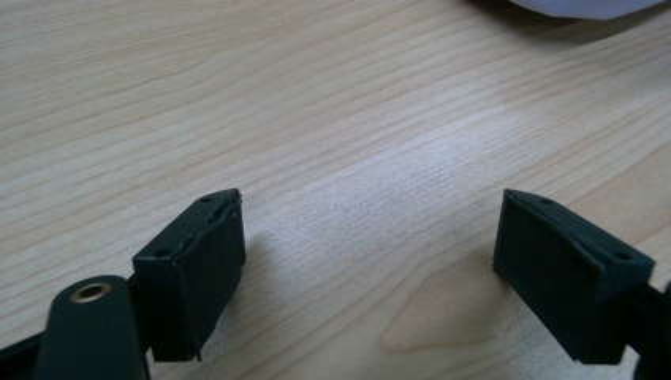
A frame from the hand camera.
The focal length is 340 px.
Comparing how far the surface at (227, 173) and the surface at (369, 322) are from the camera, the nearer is the surface at (369, 322).
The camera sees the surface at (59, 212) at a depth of 4.4 in.
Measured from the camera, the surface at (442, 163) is 4.7 in away.
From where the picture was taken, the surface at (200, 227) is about 2.8 in away.
